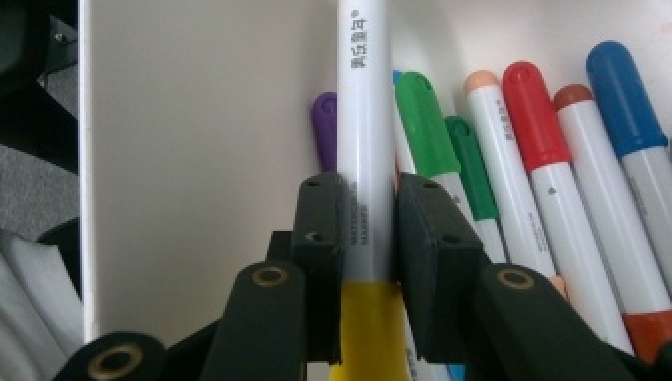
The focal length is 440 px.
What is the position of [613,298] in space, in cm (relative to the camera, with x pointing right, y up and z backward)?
(9.9, -3.8, -15.8)

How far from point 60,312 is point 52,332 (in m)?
0.015

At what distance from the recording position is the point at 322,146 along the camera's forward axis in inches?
7.09

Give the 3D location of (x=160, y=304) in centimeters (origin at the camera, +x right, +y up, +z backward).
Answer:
(-2.6, -1.7, -6.4)

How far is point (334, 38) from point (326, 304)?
136 millimetres

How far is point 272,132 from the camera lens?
137 millimetres

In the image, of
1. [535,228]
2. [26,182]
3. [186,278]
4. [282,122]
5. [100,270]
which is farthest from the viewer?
[26,182]

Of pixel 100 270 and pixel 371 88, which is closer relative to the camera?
pixel 100 270

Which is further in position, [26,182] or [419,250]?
[26,182]

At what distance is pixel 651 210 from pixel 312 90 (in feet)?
0.435

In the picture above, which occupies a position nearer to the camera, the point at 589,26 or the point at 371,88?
the point at 371,88

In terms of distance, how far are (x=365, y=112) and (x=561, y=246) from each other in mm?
106

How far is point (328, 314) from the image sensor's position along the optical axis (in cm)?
7.5

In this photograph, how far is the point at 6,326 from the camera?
0.307m

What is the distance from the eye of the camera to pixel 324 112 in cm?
18.0

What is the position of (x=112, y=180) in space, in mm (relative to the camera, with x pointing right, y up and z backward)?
(-37, 2, -71)

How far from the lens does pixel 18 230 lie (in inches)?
45.61

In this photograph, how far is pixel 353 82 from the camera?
108 millimetres

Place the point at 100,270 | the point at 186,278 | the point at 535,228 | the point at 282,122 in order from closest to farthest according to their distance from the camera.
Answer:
the point at 100,270, the point at 186,278, the point at 282,122, the point at 535,228

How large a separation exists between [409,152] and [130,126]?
11.9 centimetres

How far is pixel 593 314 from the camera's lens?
0.157m

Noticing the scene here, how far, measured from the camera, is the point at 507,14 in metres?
0.187

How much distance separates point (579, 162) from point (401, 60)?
0.087 metres
